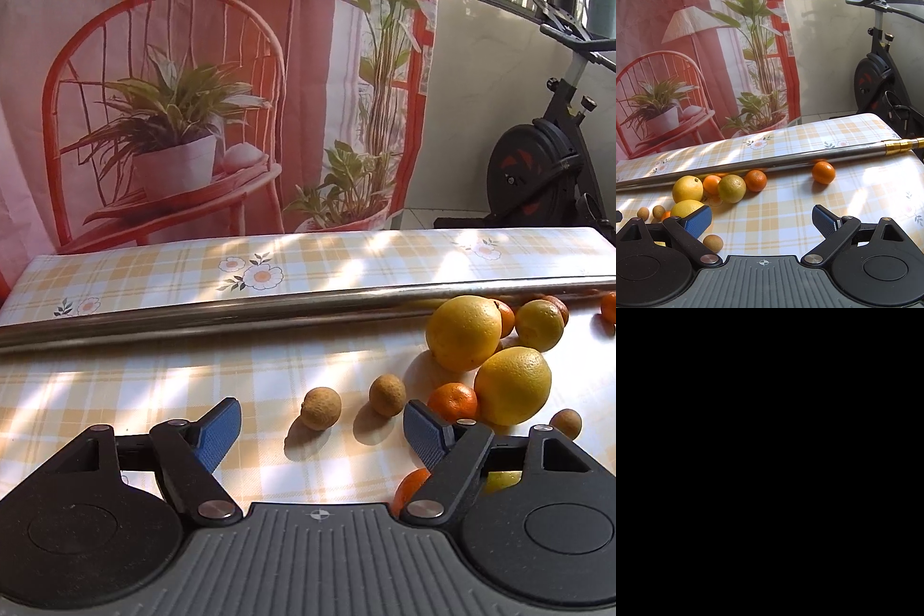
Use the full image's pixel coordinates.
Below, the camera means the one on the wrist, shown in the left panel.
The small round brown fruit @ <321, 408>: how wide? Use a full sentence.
Measured across, the small round brown fruit @ <321, 408> comes to 2.5 cm.
